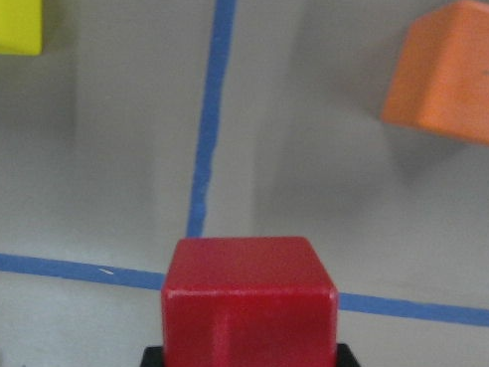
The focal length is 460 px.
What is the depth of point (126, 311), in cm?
25.0
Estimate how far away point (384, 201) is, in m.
0.235
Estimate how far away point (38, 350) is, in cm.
25.6
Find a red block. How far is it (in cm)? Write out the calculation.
Pixel: (249, 302)
Endpoints: (164, 339), (335, 339)
Size in pixels = 335 - 164 = 171 px
Actual size ~ 4.8 cm
Distance from the camera = focal length * actual size / size in pixels = 460 * 4.8 / 171 = 12.9 cm
